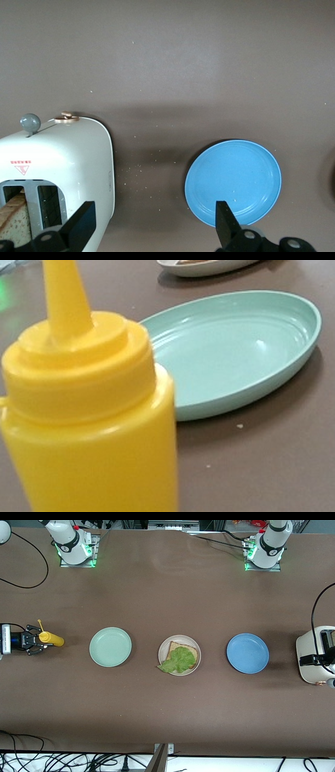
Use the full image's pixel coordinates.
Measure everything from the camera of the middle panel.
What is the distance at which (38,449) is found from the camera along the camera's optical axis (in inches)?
3.65

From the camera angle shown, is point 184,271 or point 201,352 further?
point 184,271

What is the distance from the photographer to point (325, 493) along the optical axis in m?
0.249

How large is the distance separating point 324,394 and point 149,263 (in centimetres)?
52.4

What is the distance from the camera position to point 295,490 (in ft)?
0.842

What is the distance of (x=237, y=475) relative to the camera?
281 mm

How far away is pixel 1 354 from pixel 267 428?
0.408 m

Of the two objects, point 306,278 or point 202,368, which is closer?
point 202,368

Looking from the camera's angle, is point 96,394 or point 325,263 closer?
point 96,394

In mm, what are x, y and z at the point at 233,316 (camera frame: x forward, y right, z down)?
(457, 65, -68)

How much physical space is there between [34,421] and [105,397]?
0.050 feet

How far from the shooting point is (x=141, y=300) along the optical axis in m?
0.622

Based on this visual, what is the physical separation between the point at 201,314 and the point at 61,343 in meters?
0.394

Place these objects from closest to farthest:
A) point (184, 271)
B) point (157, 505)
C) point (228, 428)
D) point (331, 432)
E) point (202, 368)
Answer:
point (157, 505)
point (331, 432)
point (228, 428)
point (202, 368)
point (184, 271)

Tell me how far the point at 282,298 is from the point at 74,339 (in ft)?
1.191

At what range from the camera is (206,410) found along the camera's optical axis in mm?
316

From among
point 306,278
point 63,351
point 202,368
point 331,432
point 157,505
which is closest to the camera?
point 63,351

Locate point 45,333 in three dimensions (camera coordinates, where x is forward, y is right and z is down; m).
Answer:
(0.096, -0.025, -0.011)

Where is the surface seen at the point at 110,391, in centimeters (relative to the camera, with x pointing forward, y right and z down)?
(9.2, -1.1, 0.1)

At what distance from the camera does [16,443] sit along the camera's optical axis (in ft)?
0.311

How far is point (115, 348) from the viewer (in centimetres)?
9.3

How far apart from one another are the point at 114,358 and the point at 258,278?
505 mm

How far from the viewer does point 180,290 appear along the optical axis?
609mm
